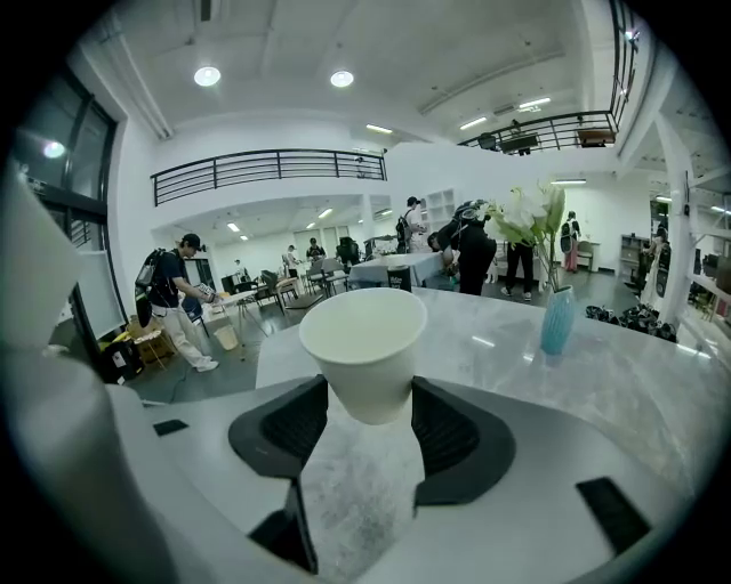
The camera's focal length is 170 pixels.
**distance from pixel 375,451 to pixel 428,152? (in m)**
4.79m

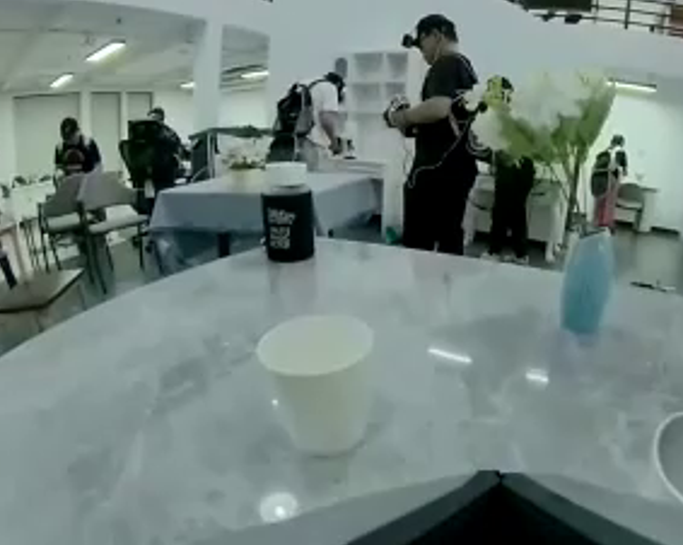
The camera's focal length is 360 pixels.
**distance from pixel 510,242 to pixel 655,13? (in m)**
4.06m

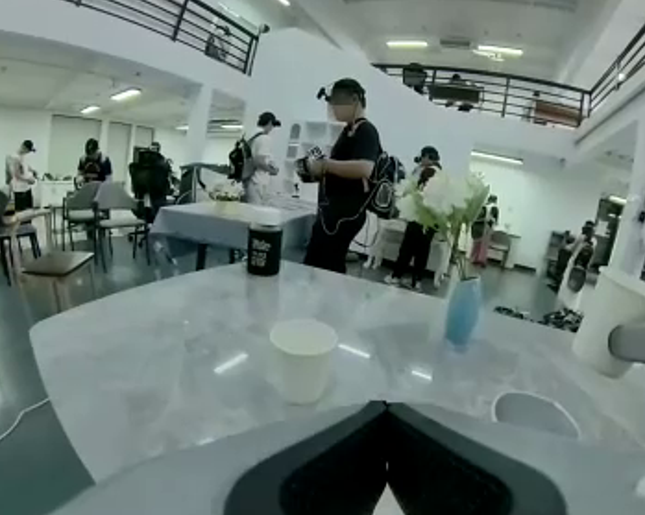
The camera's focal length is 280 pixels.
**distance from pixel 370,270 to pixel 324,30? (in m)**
5.84m

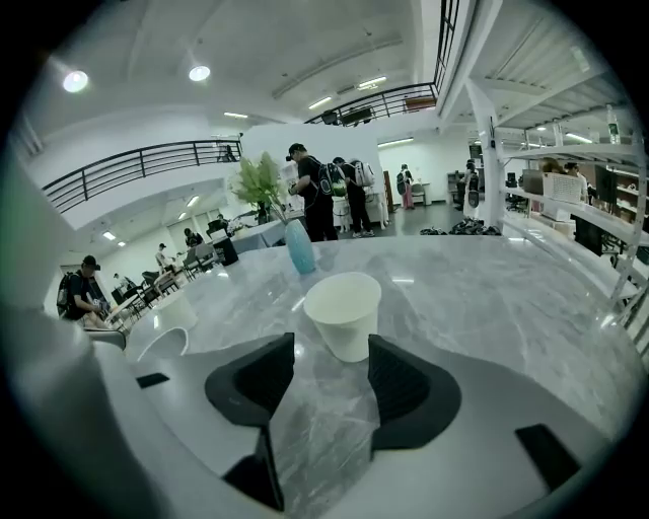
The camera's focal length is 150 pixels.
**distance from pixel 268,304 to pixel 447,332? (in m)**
0.28m

